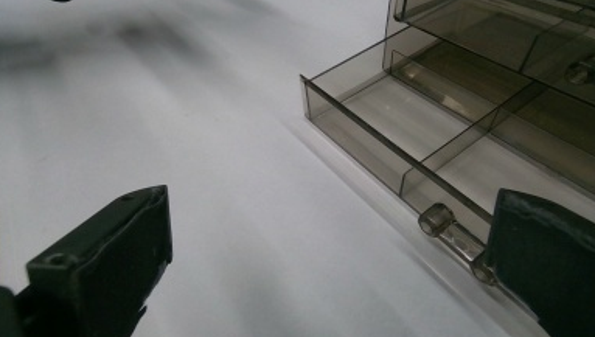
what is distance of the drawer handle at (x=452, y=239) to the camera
5.2in

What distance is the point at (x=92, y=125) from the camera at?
8.8in

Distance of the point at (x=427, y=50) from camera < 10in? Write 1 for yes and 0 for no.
1

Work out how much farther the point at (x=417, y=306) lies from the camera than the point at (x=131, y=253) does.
2.5in

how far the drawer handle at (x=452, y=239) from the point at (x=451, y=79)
4.7in

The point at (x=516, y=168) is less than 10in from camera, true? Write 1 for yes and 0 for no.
1

